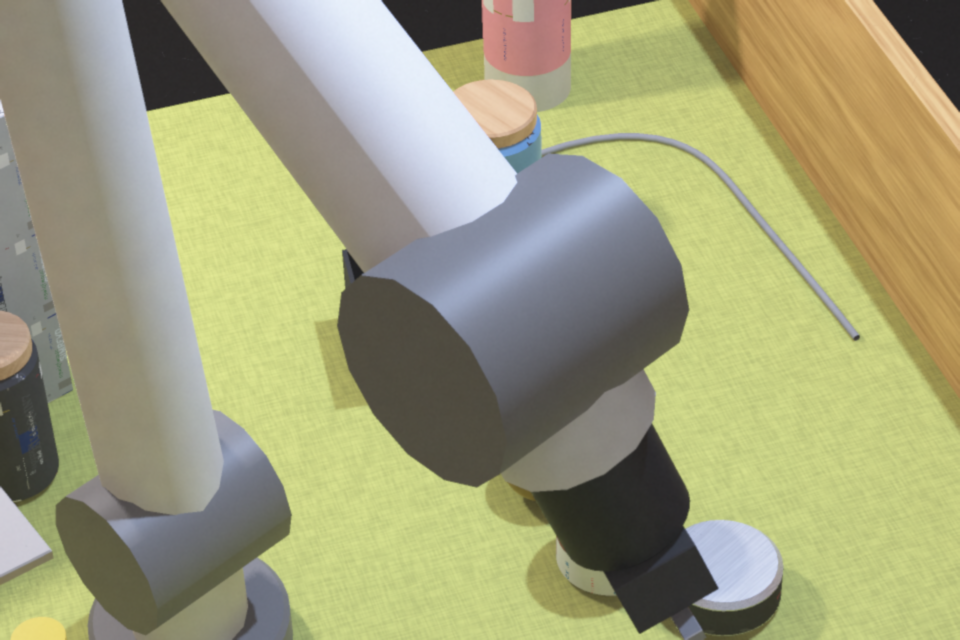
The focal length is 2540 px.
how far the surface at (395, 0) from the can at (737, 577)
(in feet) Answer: 6.3
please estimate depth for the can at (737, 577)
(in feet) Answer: 5.8
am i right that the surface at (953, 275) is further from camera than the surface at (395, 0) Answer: No.
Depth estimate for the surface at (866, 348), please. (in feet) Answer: 6.5
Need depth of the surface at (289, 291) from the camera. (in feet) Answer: 6.7
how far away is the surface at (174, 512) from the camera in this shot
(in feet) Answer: 5.4
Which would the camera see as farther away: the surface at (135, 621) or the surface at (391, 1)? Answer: surface at (391, 1)
